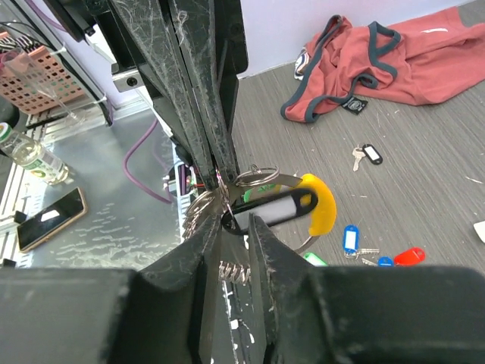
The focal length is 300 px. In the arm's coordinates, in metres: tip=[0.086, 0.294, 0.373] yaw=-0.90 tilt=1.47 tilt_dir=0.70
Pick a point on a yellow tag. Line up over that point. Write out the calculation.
Yellow tag: at (323, 215)
Going straight down, the gripper lands at: (234, 221)
Error right in the image ≈ 0.046 m
Error up in the image ≈ 0.012 m
Image right, in the arm's axes = (cos(yaw), sin(yaw)) = (cos(-0.90), sin(-0.90)) = (0.622, -0.783)
Image up, in the arm's axes = (-sin(yaw), cos(yaw)) = (0.783, 0.622)
Move = error right · image right + error up · image up = 0.046 · (0.622, -0.783) + 0.012 · (0.783, 0.622) = (0.038, -0.029) m
Target = tip + move = (0.086, 0.294) + (0.038, -0.029) = (0.124, 0.265) m
Distance to move = √(0.038² + (-0.029)²) = 0.048 m
Lined up already (within 0.02 m)? 0.048 ≥ 0.02, so no
